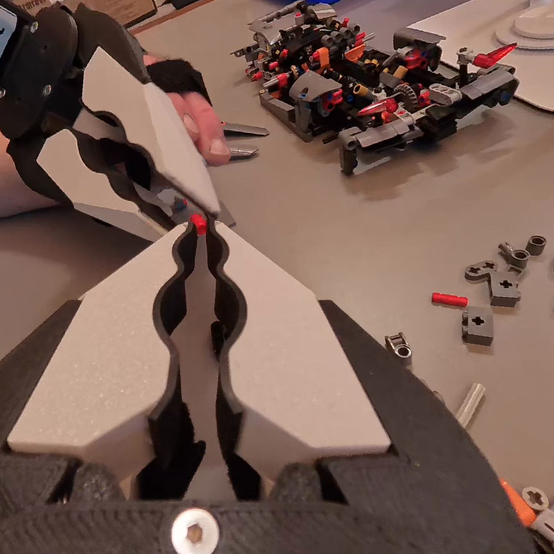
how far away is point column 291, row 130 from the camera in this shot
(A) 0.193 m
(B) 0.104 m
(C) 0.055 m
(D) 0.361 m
(D) 0.361 m
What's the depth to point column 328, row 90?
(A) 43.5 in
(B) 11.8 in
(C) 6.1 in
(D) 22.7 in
(B) 11.8 in
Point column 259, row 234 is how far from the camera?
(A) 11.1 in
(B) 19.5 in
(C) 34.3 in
(A) 11.1 in
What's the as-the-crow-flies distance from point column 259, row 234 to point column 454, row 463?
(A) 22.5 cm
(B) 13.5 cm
(A) 22.5 cm
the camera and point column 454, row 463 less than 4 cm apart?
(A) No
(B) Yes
(A) No
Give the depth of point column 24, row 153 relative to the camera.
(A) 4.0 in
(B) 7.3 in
(B) 7.3 in
